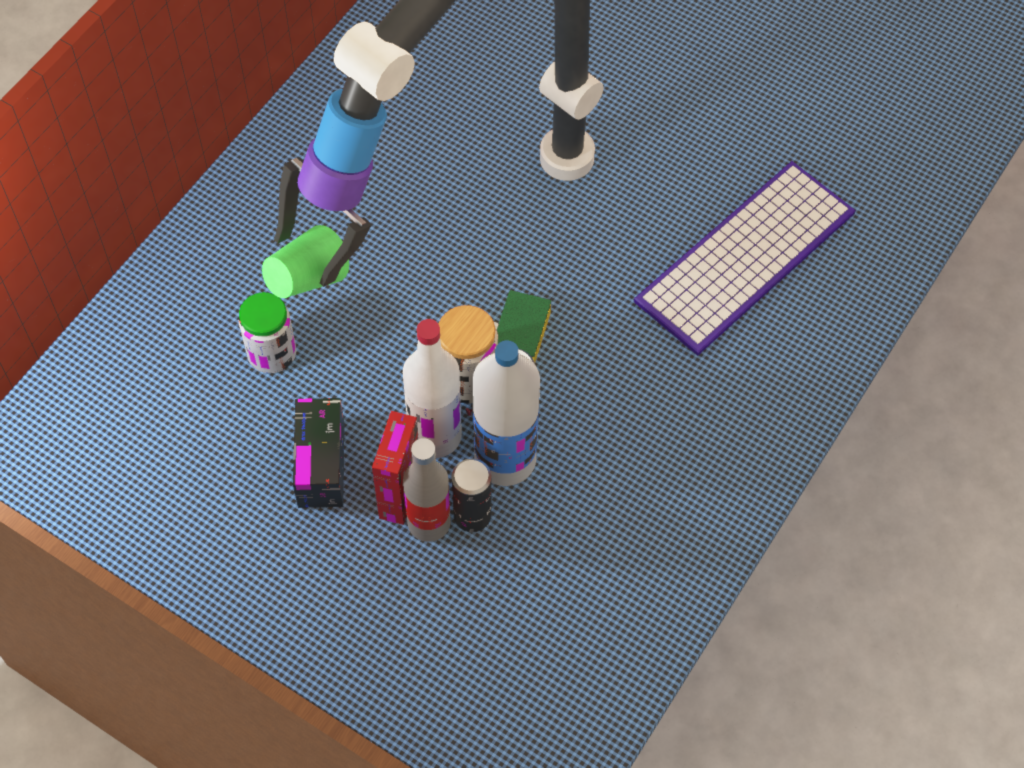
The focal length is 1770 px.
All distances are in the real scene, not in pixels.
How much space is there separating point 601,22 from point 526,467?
0.83 metres

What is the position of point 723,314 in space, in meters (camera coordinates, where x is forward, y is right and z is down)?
(2.612, 0.313, -0.103)

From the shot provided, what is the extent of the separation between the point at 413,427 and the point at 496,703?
0.38 m

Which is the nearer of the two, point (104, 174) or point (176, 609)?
point (176, 609)

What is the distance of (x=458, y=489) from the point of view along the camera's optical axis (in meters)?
2.35

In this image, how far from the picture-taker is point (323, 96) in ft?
9.24

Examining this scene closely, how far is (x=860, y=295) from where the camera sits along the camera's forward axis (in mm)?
2649

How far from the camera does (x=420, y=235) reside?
2.69 meters

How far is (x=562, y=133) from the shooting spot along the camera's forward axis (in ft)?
8.74

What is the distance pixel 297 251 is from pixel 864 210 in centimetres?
93.6

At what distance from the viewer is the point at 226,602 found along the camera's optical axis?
2.41m

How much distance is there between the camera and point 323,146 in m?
2.14

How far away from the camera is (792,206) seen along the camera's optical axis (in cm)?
270.4

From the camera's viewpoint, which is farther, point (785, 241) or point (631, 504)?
point (785, 241)

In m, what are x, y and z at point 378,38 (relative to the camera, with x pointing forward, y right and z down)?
(2.057, -0.155, -0.402)

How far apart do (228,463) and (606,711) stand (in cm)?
64.0
